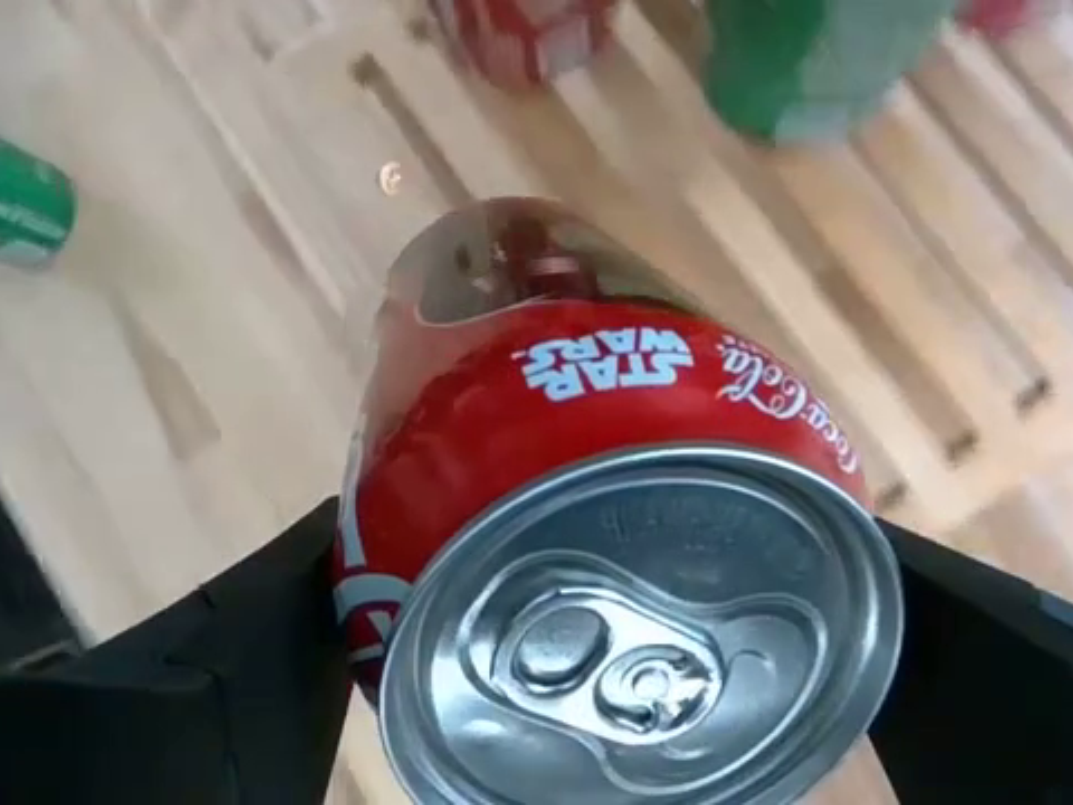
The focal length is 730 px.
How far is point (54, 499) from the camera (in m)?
0.425
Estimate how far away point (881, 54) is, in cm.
17.0
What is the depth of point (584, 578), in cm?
7.2
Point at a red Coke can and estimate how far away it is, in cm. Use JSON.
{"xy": [622, 591], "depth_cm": 7.3}
